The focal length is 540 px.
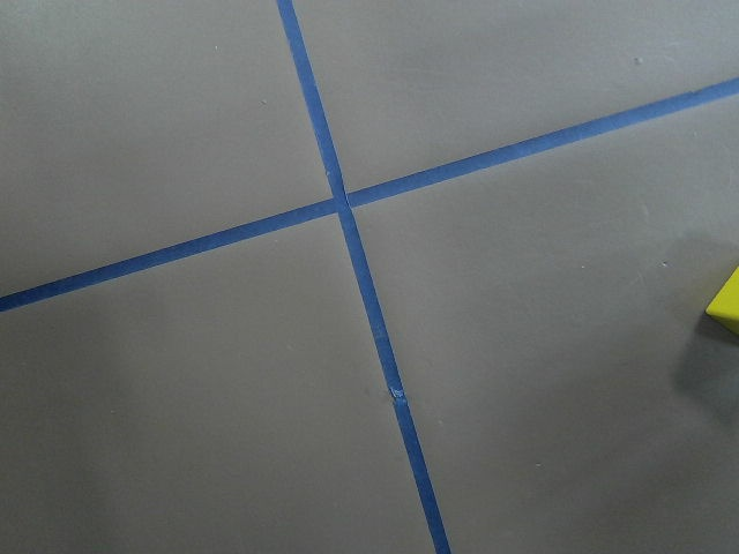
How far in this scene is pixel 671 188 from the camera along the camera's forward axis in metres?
0.345

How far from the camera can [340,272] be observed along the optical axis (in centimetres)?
36.3

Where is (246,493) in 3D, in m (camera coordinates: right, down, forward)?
(-0.086, 0.150, 0.376)

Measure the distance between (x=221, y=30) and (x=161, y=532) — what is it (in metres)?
0.352

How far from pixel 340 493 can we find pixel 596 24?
1.163ft

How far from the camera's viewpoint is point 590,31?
0.343 m

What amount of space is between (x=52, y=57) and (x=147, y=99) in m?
0.074

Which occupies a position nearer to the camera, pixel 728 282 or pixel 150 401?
pixel 728 282

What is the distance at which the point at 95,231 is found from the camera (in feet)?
1.223

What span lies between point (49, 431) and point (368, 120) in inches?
12.41

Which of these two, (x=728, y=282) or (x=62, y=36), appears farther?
(x=62, y=36)

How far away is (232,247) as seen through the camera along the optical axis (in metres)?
0.367

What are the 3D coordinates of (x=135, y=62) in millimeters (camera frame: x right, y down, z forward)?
(-159, -147, 364)

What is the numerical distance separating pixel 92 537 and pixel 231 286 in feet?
0.690

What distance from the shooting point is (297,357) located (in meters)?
0.368

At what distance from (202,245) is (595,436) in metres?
0.295

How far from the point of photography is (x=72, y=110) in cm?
36.9

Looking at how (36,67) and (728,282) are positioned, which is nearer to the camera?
(728,282)

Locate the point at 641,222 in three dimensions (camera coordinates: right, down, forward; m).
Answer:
(0.176, -0.037, 0.348)

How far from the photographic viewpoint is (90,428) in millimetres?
381

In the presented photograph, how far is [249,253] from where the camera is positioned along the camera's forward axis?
36.6 centimetres
